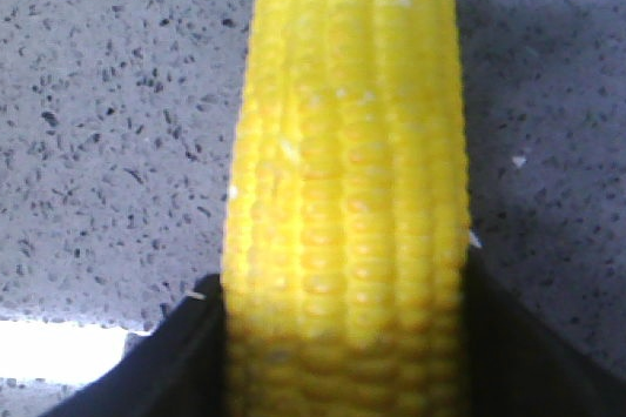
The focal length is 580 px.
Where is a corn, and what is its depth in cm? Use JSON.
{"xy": [347, 222], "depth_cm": 9.5}
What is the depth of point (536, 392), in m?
0.072
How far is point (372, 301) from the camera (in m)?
0.093
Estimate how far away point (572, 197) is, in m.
0.141
